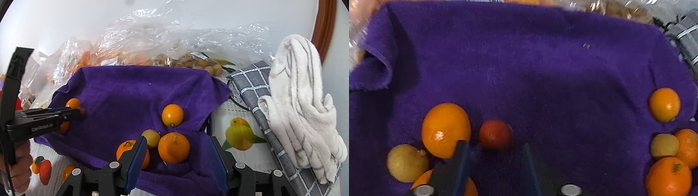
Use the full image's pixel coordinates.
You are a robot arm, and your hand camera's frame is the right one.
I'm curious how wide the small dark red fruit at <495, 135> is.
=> around 2.2 cm
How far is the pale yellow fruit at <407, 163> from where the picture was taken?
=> around 12.3 cm
